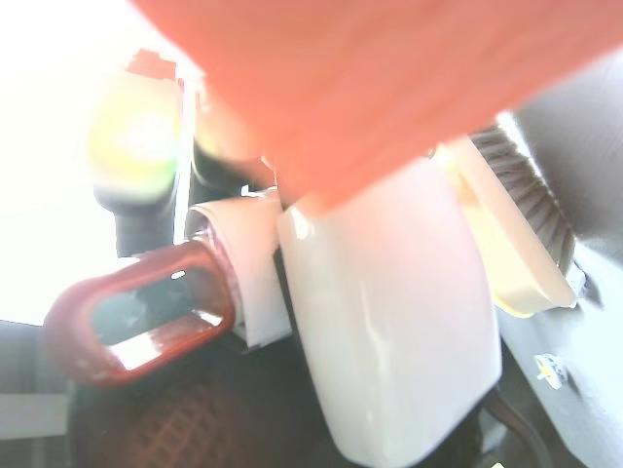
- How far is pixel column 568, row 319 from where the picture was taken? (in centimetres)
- about 26.4 centimetres
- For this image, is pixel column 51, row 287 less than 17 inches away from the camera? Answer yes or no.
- no
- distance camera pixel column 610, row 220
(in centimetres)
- about 14.8 centimetres
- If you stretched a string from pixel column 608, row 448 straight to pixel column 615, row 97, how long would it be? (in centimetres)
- about 41.8 centimetres
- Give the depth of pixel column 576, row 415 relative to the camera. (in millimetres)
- about 390 millimetres
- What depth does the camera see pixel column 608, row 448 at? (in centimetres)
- about 32.6 centimetres
